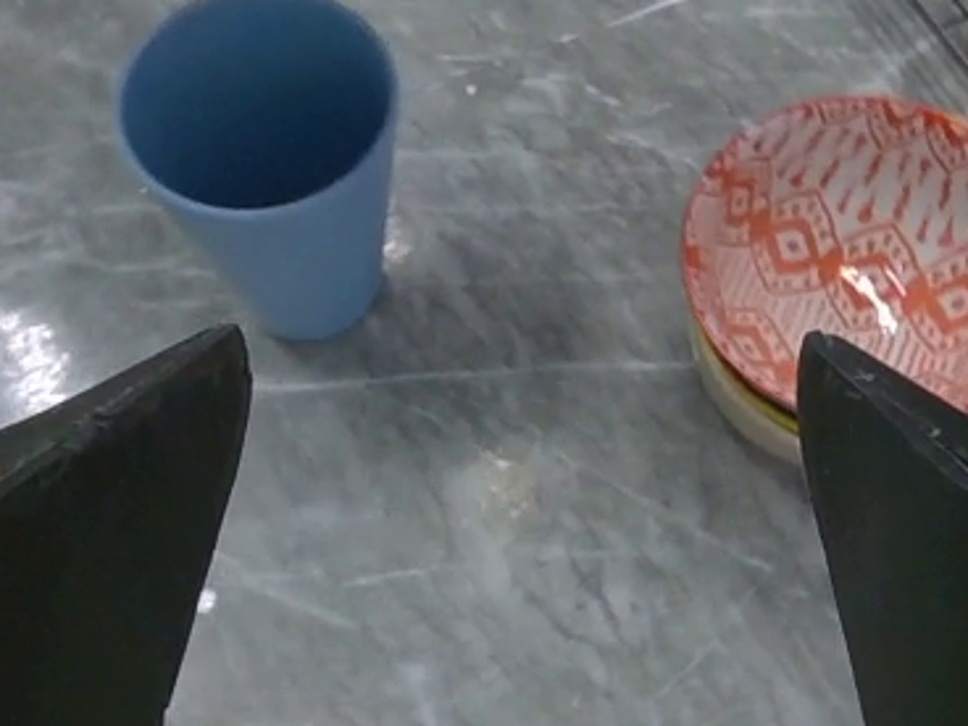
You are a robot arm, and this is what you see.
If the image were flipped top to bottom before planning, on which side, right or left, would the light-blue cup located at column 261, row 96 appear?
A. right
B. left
B

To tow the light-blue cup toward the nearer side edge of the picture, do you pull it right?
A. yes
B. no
B

